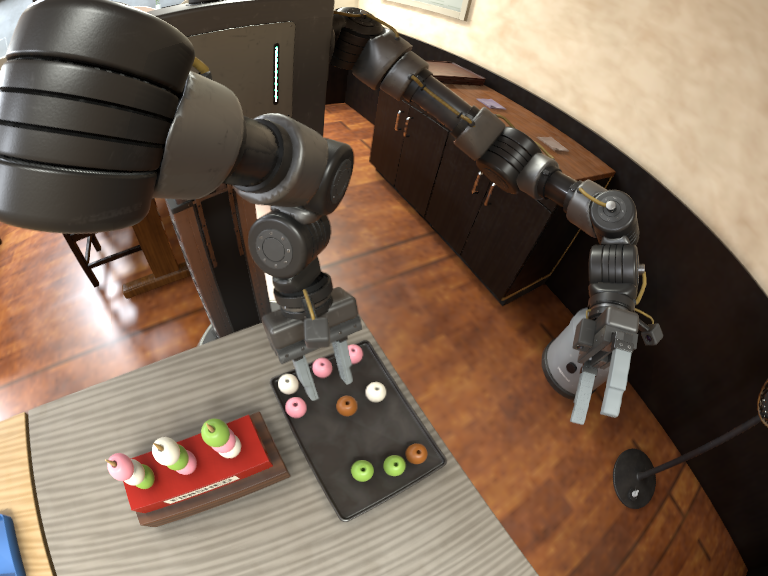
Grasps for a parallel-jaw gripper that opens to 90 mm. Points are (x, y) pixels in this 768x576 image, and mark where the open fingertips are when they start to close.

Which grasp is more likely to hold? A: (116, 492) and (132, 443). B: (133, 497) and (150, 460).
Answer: A

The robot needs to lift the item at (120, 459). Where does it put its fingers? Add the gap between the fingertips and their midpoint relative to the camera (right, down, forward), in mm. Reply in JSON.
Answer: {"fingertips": [[117, 488], [130, 447]], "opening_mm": 53, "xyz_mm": [-292, 202, 277]}

